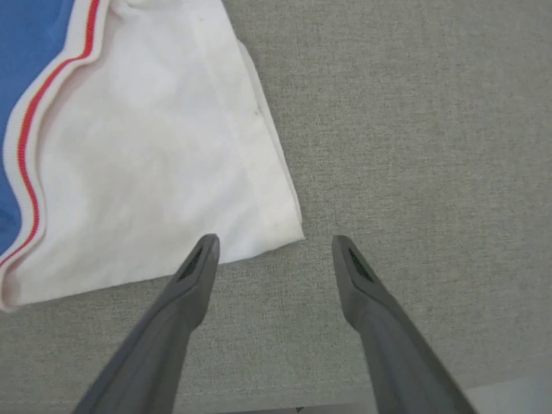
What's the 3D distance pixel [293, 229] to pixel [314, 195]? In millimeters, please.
About 20 millimeters
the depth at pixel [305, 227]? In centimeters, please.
About 13.9 centimeters
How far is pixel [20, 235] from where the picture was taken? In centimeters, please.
About 11.8 centimeters
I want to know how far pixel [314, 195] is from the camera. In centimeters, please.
About 14.1 centimeters
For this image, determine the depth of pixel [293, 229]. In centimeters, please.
About 13.7 centimeters
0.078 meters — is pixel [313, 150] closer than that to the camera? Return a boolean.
False
